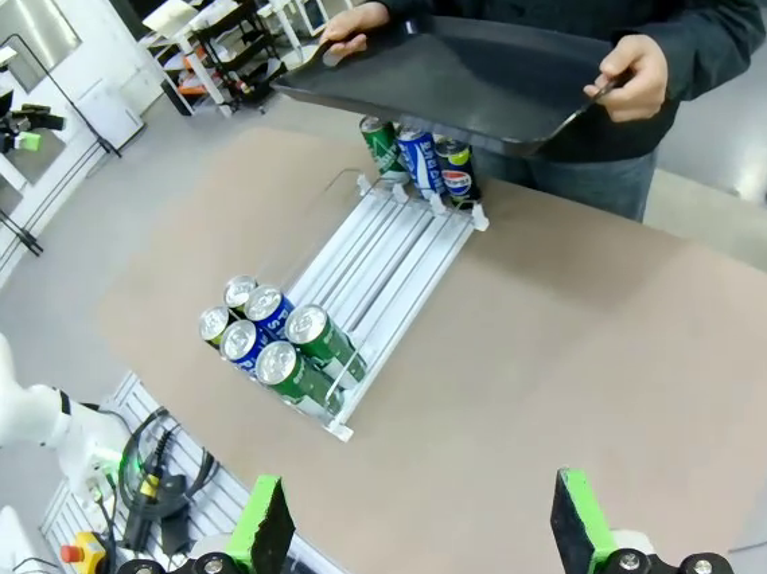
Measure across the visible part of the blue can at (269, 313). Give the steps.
Real size ~ 4.3 cm
Opposite edges: (261, 325), (283, 296)
Size in pixels = sqrt((283 - 261)**2 + (325 - 296)**2) = 36 px
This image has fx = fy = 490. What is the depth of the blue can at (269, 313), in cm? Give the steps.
Depth = focal length * real size / size in pixels = 490 * 4.3 / 36 = 58.5 cm
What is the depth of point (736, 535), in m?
0.427
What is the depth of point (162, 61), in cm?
281.9
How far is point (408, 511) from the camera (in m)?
0.541
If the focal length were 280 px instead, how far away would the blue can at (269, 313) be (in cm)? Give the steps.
Depth = focal length * real size / size in pixels = 280 * 4.3 / 36 = 33.4 cm
